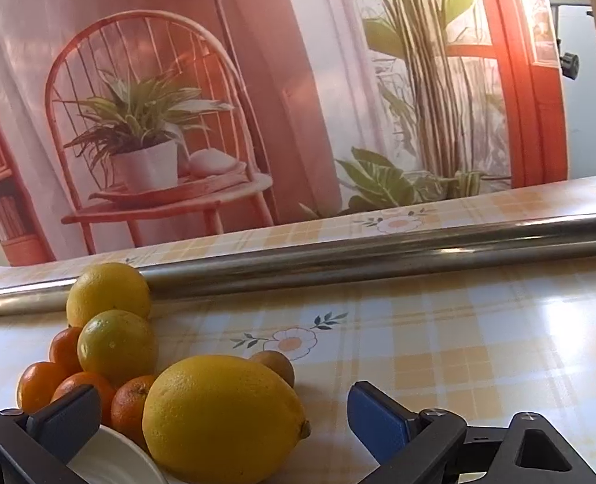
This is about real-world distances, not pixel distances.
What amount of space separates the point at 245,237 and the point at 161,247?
0.10 m

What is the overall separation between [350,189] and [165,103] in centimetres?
33.7

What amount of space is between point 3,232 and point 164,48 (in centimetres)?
62.2

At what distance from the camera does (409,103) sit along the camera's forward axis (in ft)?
2.00

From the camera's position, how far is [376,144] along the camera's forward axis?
2.139 ft

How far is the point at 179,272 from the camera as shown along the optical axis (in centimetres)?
30.2

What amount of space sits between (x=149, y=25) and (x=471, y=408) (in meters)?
0.69

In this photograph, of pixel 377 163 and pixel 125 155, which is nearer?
pixel 377 163

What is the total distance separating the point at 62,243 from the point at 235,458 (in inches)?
34.42

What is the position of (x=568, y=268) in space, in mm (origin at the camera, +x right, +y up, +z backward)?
(176, -12, -239)

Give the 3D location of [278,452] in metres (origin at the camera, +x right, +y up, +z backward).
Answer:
(-0.005, -0.076, -0.144)

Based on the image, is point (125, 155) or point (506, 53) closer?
point (506, 53)

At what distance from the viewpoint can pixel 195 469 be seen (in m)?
0.14

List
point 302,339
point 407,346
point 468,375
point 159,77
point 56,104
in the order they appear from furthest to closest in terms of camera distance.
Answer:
point 56,104 → point 159,77 → point 302,339 → point 407,346 → point 468,375

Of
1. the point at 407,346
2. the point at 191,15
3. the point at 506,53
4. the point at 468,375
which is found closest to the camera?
the point at 468,375

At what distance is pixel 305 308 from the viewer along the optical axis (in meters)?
0.27

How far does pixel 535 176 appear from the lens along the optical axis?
1.948 ft

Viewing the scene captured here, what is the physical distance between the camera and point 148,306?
274 millimetres

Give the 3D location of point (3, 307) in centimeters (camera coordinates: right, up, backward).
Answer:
(-28.6, -5.9, -35.1)

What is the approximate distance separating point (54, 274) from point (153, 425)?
36.6 cm

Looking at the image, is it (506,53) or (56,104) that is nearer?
(506,53)

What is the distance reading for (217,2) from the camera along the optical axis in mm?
586

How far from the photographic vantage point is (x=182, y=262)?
307 millimetres
